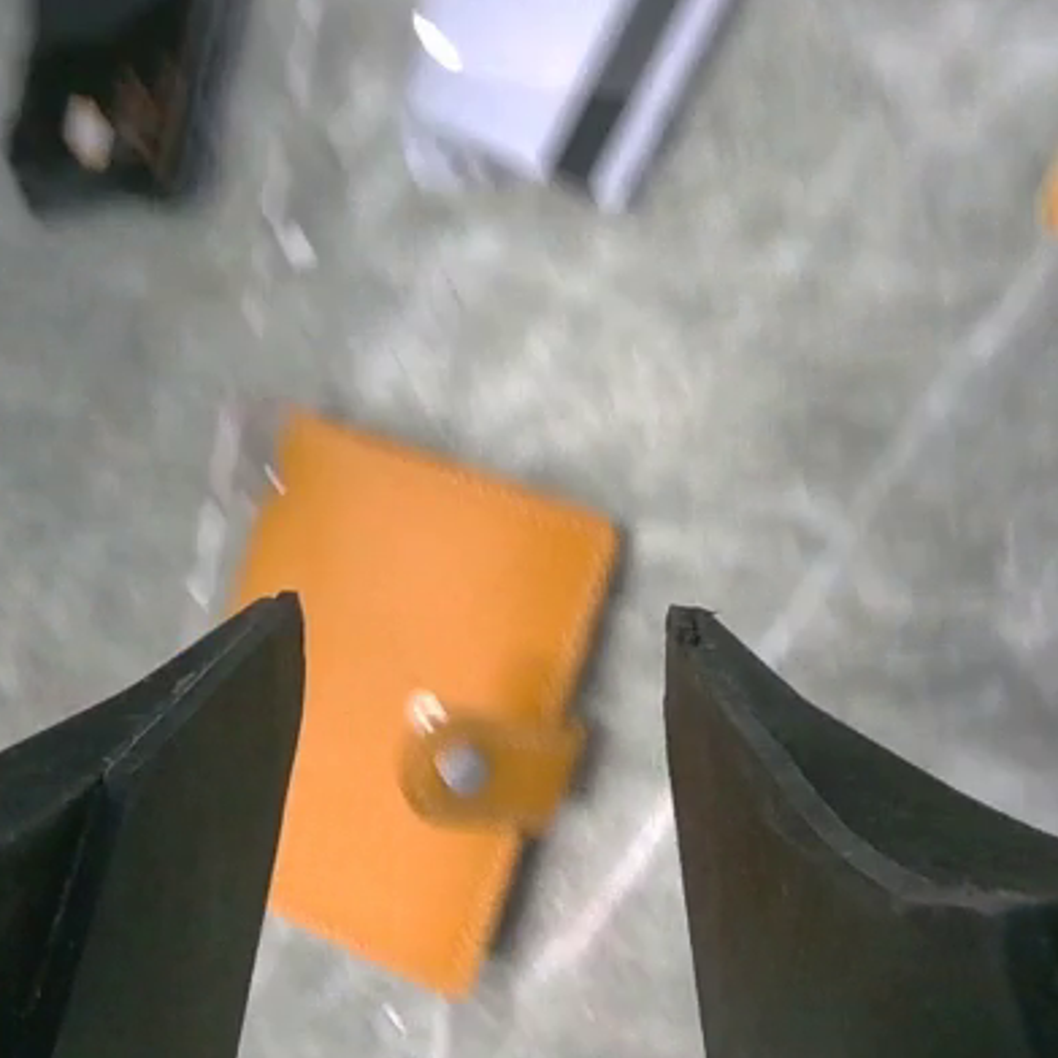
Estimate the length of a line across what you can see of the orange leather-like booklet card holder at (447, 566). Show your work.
True size: about 10.6 cm
Edges: (315, 933), (470, 468)
Size in the image = sqrt((470 - 315)^2 + (933 - 468)^2) = 490 px
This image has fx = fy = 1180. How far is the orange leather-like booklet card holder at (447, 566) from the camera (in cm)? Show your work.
Distance from the camera = focal length * true size / size in the image = 1180 * 10.6 / 490 = 25.5 cm
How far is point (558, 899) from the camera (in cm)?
24.8
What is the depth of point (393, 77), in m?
0.27
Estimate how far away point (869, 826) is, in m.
0.08
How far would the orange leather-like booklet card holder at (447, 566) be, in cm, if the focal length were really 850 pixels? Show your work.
Distance from the camera = focal length * true size / size in the image = 850 * 10.6 / 490 = 18.4 cm
